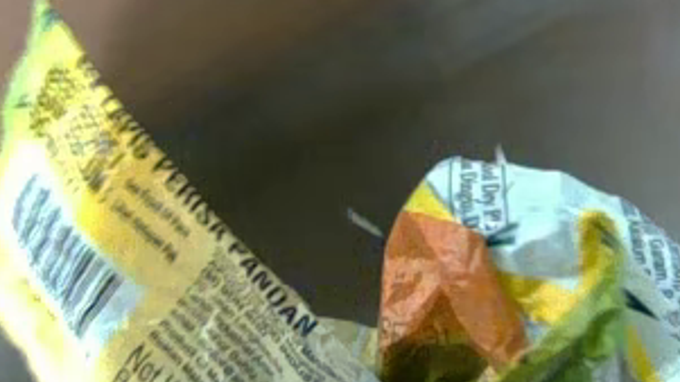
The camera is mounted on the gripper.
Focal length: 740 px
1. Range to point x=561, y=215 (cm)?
8.9 centimetres
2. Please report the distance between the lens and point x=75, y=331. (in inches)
4.8 inches
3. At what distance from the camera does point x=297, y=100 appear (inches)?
7.1 inches
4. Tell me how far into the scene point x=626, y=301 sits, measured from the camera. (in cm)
8.8 centimetres
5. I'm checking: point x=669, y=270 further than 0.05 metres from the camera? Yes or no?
yes
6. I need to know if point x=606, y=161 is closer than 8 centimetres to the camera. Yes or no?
no
